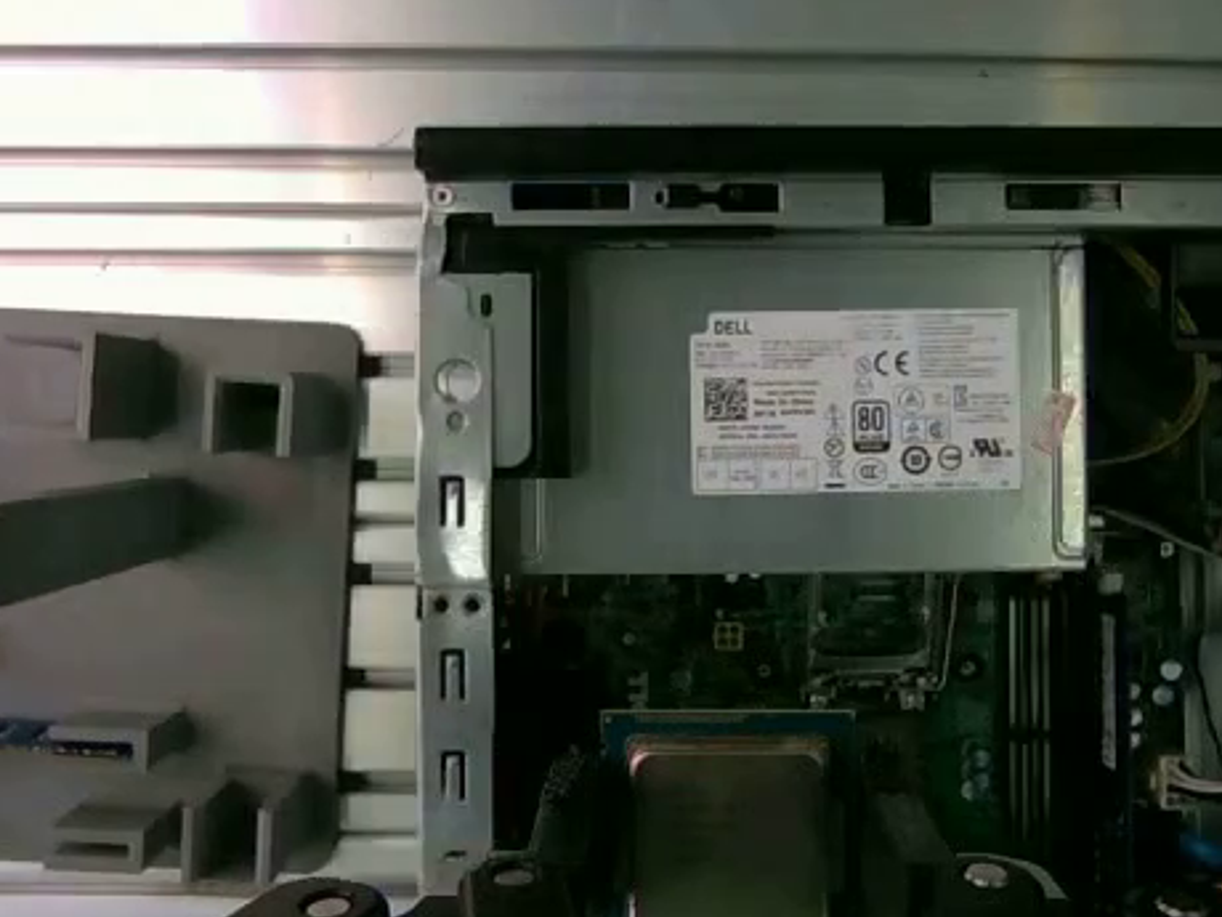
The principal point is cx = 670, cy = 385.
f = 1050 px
Express the location of the cpu relative to the camera as a 3D vector in cm, with the axes being x right, y down, z forward. -> (0.8, 6.5, 14.8)
Report the vector from the camera to the white label as three numbers in cm, with axes x right, y down, z forward. -> (3.1, 0.7, 24.8)
